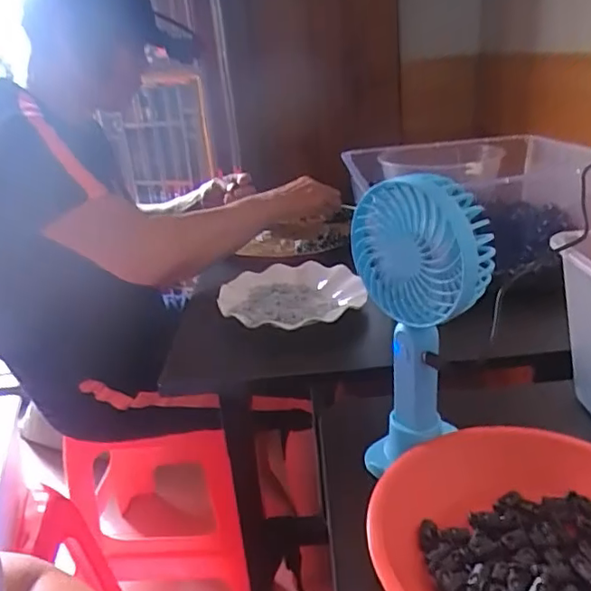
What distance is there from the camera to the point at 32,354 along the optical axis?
91.5 centimetres

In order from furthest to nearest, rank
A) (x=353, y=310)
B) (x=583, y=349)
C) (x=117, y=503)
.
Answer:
1. (x=117, y=503)
2. (x=353, y=310)
3. (x=583, y=349)

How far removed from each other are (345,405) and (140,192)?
1286mm

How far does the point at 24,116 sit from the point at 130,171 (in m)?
0.82

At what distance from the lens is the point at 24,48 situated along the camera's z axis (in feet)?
5.93

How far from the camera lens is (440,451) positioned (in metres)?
0.42

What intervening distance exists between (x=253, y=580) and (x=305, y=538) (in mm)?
95

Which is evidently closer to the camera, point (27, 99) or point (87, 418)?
point (27, 99)

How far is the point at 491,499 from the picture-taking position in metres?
0.40

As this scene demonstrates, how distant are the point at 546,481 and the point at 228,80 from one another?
3.423 ft

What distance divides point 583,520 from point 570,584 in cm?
6.9

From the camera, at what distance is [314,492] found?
111.4 centimetres

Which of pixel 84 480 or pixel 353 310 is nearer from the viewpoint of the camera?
pixel 353 310

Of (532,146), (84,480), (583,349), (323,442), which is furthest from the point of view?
(84,480)

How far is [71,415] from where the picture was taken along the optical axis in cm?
96.1

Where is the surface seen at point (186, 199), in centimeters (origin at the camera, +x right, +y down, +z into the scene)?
(-22.4, -19.8, 116.2)

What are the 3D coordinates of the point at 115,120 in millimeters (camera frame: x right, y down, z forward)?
(-465, -451, 1457)

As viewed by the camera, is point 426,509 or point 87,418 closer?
point 426,509

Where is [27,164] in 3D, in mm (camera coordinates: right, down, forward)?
(-367, -180, 774)

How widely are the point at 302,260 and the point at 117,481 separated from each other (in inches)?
38.11

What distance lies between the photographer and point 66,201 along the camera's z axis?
0.77 meters

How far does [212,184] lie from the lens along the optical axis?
1.10m

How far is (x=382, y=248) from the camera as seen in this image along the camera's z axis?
1.339ft
